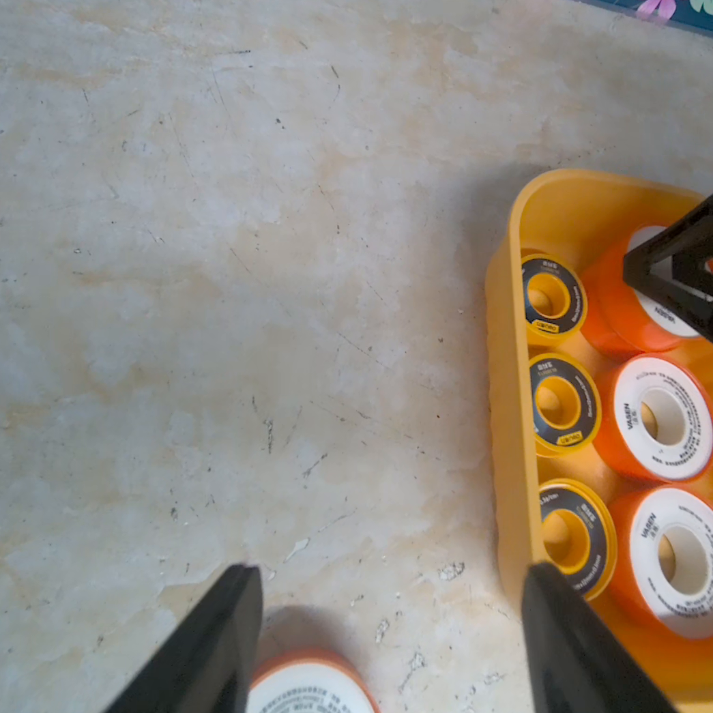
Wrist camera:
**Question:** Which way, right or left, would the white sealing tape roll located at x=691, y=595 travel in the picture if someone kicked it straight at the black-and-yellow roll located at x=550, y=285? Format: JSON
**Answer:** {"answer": "left"}

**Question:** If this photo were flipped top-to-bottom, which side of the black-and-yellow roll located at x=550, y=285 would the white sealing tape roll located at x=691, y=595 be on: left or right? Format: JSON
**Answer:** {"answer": "right"}

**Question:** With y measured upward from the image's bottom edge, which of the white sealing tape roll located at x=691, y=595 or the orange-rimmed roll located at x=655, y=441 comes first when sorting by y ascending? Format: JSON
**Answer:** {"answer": "the white sealing tape roll"}

